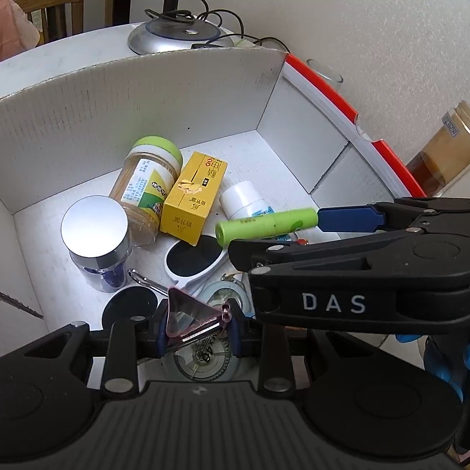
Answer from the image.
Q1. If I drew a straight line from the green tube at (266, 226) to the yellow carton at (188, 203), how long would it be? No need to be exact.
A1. Approx. 6 cm.

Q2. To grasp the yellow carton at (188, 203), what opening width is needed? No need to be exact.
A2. Approx. 3 cm.

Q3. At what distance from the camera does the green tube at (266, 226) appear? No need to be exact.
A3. Approx. 19 cm.

